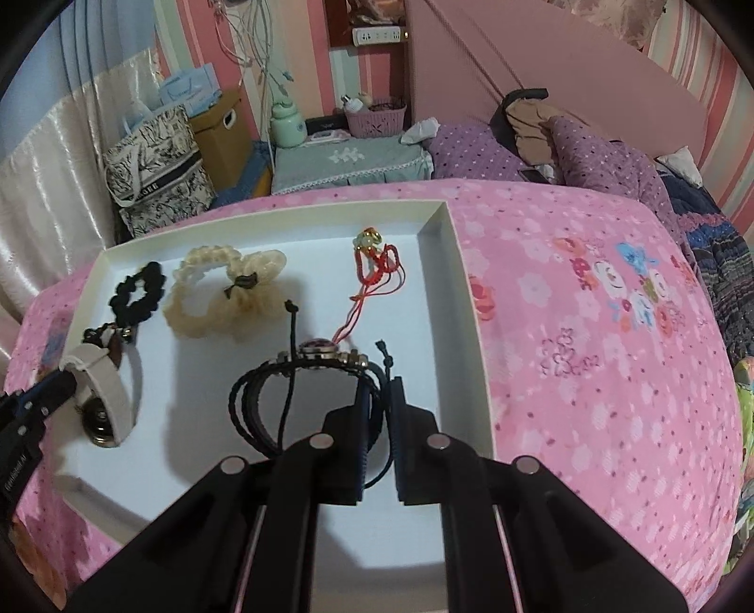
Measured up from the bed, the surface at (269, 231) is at 17 millimeters.
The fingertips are 30 millimeters off the bed.
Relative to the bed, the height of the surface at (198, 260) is 38 millimeters.
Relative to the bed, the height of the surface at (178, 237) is 31 millimeters.
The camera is 162 millimeters above the bed.
